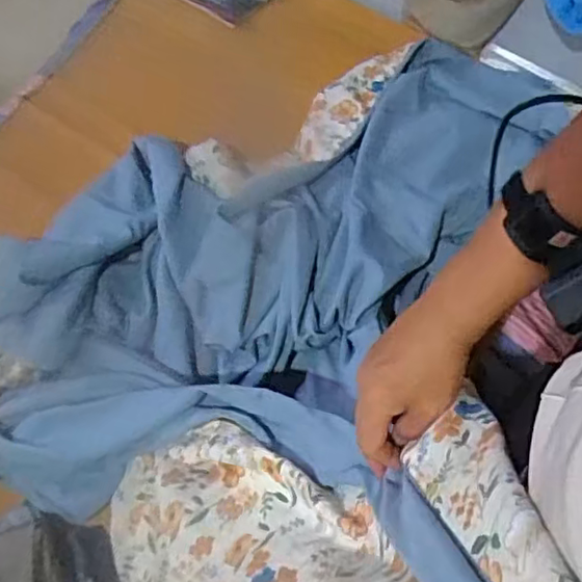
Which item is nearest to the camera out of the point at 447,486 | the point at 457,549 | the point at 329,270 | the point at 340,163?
the point at 457,549

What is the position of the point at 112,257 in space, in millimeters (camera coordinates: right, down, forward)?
(-227, -44, 822)

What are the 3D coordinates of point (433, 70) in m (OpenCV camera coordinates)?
(0.214, -0.331, 0.927)

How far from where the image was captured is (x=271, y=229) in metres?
0.79

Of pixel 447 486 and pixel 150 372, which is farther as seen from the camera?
pixel 150 372

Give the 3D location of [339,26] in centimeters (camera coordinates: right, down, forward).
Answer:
(7.9, -43.5, 101.8)

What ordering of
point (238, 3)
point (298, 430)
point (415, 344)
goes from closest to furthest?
1. point (415, 344)
2. point (298, 430)
3. point (238, 3)

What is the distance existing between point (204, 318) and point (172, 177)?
216mm

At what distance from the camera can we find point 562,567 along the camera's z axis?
27.9 centimetres

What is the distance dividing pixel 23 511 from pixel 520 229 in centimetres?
67.0

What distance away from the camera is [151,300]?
82.8 cm

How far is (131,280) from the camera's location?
82.9cm

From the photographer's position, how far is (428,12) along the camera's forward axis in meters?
0.94

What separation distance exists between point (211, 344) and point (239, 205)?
189 mm

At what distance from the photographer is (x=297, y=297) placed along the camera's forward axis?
75.6 centimetres

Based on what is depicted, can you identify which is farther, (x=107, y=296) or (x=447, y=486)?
(x=107, y=296)

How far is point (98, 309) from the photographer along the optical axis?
2.649ft

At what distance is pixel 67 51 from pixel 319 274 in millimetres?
641

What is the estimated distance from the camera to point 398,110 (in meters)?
0.89

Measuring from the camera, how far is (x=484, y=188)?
861 millimetres

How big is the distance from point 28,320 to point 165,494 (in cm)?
27.0

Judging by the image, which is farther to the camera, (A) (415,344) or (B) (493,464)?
(A) (415,344)

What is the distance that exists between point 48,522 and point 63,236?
342 mm
